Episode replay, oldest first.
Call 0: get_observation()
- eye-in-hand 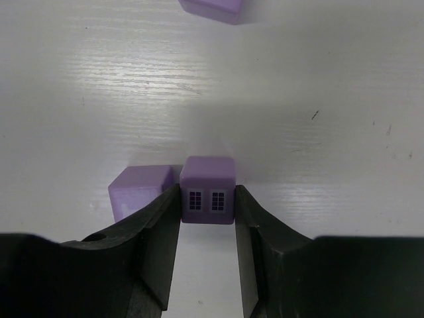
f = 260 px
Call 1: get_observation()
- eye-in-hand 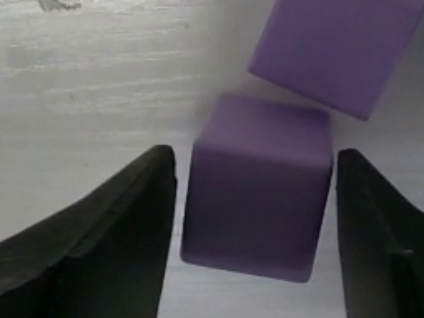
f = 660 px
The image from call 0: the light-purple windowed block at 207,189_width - 0.028 metres
